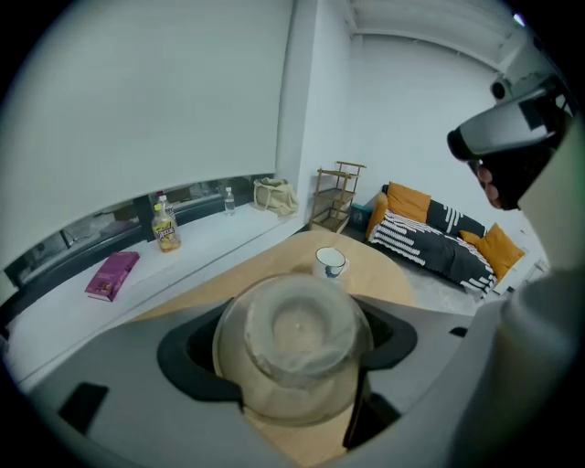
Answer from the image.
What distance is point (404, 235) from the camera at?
~42.1 in
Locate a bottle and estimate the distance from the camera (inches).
(165, 229), 17.6 in
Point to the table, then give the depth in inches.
(274, 267), 16.8 in
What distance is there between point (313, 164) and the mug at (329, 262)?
~41.9 in
